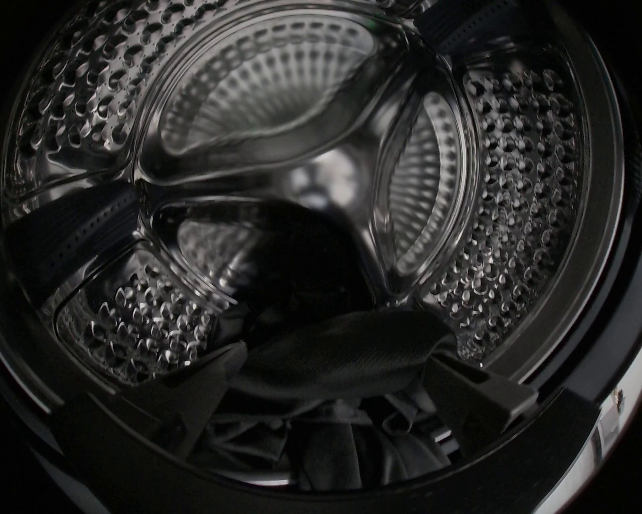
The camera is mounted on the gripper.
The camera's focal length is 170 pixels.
Check: the spot at (281,103) nearer than 250 millimetres to camera?
a: No
b: Yes
Answer: b: Yes
What depth would a depth sensor at the camera report for the spot at (318,231)?
a: 117 millimetres
b: 212 millimetres
c: 65 millimetres
d: 36 millimetres
Answer: b: 212 millimetres
Looking at this photo, what's the depth of the spot at (326,155)?
a: 226 millimetres
b: 160 millimetres
c: 320 millimetres
Answer: b: 160 millimetres
Find the depth of the spot at (272,313).
a: 198 millimetres
b: 327 millimetres
Answer: a: 198 millimetres
How much more distant than the spot at (312,149) is the spot at (475,205)?
a: 69 millimetres
b: 32 millimetres
Answer: a: 69 millimetres
distance from camera to the spot at (201,155)?
a: 235 millimetres
b: 154 millimetres
c: 551 millimetres
d: 360 millimetres
Answer: b: 154 millimetres
